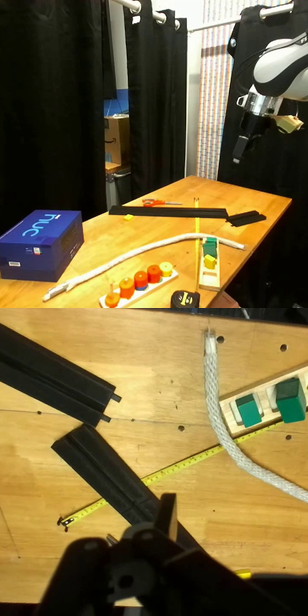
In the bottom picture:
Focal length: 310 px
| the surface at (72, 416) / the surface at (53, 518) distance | 218 millimetres |
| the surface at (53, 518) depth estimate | 577 millimetres |
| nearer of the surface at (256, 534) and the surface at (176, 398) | the surface at (176, 398) |
